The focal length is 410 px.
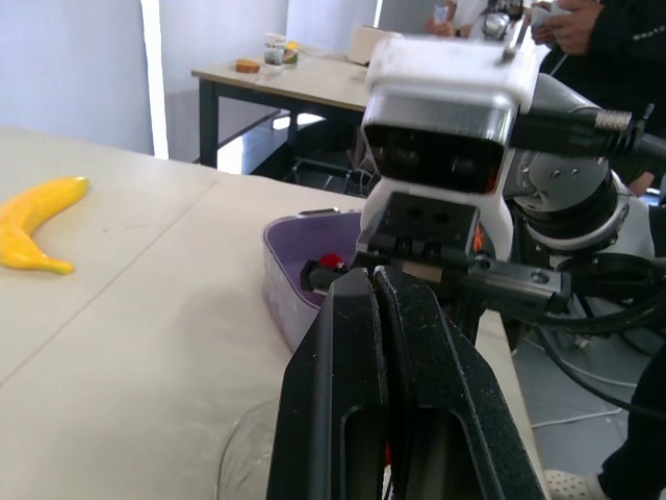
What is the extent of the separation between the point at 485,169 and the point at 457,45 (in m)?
0.038

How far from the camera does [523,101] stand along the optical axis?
0.116m

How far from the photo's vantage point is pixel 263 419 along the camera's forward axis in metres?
0.288

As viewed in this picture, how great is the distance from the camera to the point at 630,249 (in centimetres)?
25.5

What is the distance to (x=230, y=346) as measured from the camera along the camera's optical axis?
1.121 ft

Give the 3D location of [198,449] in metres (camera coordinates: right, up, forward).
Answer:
(-0.089, -0.129, 0.263)

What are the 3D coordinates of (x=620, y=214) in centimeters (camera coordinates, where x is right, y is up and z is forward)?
(17.3, 2.1, 24.6)

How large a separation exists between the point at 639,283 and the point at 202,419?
0.301m

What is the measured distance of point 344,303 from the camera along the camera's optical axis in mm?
73

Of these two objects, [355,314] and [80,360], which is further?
[80,360]

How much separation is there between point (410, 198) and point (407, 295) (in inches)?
3.41

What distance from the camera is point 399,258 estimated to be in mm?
141

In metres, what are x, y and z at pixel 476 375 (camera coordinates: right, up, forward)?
(0.021, -0.019, 0.062)

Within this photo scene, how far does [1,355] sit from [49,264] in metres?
0.105

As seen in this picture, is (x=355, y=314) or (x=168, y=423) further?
(x=168, y=423)

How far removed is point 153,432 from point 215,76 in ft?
3.475

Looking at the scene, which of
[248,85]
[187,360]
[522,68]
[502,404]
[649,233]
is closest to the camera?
[502,404]

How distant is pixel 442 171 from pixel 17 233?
16.87 inches

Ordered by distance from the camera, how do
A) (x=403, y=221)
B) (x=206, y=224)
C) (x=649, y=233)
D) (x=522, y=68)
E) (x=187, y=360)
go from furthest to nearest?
1. (x=206, y=224)
2. (x=187, y=360)
3. (x=649, y=233)
4. (x=403, y=221)
5. (x=522, y=68)

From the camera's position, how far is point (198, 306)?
14.81 inches

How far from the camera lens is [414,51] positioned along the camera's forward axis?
0.119 metres

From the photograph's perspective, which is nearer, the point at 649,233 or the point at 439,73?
the point at 439,73

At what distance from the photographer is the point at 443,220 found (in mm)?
149
